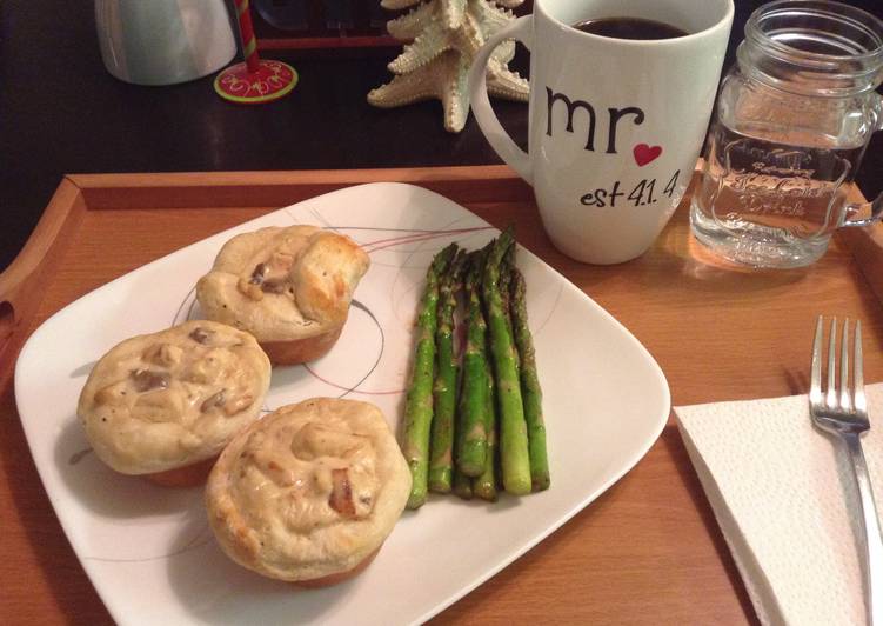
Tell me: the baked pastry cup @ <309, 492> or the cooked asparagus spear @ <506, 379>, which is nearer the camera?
the baked pastry cup
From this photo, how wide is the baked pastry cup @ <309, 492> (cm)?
7.9 cm
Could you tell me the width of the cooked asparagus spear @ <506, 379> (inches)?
0.4 in
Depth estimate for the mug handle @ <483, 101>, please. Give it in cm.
53.6 cm
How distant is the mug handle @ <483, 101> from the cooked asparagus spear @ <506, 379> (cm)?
15.1 cm
